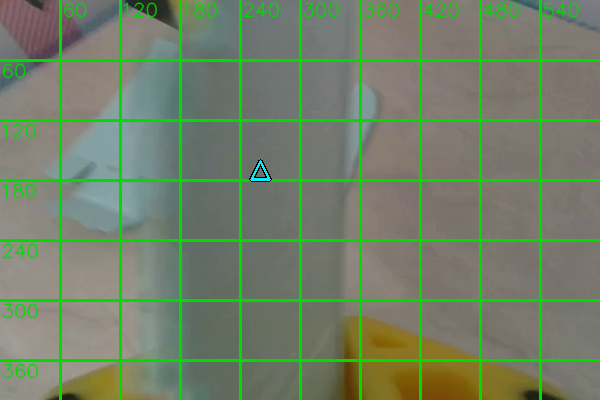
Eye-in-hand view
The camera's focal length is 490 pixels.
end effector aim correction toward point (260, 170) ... 1cm to the left, 5cm up
